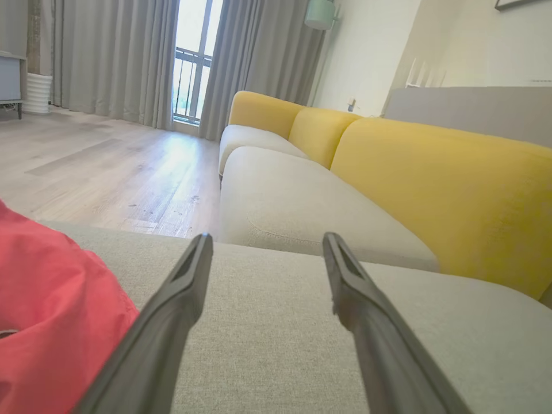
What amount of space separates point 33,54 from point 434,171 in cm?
332.6

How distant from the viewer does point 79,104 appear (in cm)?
313.8

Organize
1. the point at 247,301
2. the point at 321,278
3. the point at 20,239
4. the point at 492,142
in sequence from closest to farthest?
1. the point at 20,239
2. the point at 247,301
3. the point at 321,278
4. the point at 492,142

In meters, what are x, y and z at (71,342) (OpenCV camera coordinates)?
(-0.125, 0.083, 0.160)

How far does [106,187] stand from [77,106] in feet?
8.111

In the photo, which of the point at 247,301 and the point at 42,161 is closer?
the point at 247,301

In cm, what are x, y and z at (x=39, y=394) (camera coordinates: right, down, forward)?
(-12.6, 10.0, 13.4)

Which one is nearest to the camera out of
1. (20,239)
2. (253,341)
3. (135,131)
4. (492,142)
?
(20,239)

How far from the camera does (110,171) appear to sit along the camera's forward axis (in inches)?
64.37

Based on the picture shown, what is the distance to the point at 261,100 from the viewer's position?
268.8cm

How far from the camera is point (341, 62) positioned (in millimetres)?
2732

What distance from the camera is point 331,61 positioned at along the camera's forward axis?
2995mm

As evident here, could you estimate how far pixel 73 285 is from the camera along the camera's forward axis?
18.4 cm

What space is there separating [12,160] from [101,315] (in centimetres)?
179.3

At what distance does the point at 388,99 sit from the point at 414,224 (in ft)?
3.950

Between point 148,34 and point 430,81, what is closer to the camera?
point 430,81

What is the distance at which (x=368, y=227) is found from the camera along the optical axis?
743 millimetres

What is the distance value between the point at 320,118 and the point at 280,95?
5.517 ft

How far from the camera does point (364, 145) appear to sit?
1.387 m

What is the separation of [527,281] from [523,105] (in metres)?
0.632

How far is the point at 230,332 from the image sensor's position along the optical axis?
259 millimetres

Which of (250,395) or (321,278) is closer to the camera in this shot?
(250,395)

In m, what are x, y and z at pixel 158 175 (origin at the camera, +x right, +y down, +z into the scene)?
(-0.751, -0.201, 1.783)
